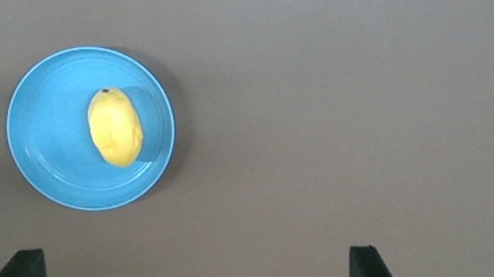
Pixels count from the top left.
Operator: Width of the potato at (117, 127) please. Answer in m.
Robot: 0.054 m
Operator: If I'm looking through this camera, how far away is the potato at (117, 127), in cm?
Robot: 56.2 cm
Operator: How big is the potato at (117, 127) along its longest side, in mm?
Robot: 88 mm
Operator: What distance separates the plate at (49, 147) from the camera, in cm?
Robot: 62.2 cm
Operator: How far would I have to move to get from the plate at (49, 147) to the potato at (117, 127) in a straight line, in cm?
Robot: 11.7 cm
